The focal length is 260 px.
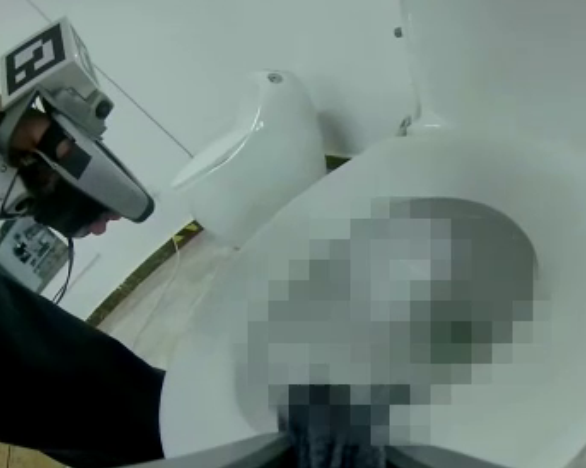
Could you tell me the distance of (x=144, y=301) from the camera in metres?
1.436

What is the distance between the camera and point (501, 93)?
0.827 feet

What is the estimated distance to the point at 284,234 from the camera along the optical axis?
0.315 meters

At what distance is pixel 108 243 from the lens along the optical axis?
5.027 feet

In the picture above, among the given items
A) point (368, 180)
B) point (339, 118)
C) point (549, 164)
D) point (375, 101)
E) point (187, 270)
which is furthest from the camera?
point (187, 270)

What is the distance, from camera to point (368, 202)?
307mm

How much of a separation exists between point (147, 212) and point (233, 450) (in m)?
0.188

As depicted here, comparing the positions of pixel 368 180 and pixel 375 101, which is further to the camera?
pixel 375 101

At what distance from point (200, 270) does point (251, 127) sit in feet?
2.494

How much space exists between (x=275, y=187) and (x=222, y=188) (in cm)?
19.9

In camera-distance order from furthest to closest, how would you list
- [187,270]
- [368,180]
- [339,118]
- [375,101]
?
[187,270]
[339,118]
[375,101]
[368,180]

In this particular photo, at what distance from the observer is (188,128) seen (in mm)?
1568

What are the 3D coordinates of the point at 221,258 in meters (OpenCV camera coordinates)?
(-0.365, 0.116, 1.314)

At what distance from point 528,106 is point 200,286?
1.281 meters

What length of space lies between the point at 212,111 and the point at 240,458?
1.792m

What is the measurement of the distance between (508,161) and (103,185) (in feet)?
1.244

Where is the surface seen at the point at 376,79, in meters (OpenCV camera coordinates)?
(0.272, -0.557, 0.867)

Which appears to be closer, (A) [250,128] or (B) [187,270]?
(A) [250,128]

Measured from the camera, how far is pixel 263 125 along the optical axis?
0.934 metres

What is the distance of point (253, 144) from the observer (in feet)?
3.094

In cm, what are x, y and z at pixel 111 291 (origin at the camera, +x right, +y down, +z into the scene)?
(-125.1, 31.9, 159.7)

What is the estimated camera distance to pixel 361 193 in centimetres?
31.6

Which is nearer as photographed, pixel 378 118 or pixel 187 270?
pixel 378 118
